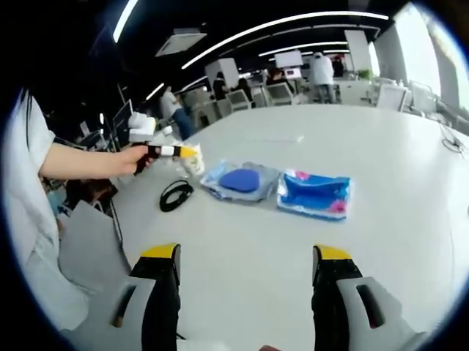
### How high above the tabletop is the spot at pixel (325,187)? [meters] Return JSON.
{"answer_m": 0.029}

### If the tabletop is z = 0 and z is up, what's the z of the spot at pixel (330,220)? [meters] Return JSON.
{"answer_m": 0.000}

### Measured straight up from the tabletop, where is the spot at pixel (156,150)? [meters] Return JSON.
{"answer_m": 0.150}

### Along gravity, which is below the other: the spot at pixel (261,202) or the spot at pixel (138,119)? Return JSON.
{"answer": "spot at pixel (261,202)"}

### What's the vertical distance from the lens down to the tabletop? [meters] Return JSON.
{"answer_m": 0.216}

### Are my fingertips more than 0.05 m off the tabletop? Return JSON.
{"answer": true}

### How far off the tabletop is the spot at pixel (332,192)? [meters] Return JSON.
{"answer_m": 0.015}

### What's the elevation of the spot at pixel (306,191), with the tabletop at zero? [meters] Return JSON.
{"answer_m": 0.020}

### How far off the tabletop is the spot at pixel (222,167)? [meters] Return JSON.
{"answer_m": 0.018}

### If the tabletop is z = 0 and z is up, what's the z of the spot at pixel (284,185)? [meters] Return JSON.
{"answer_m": 0.028}

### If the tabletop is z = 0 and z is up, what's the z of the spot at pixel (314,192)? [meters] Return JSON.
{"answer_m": 0.017}

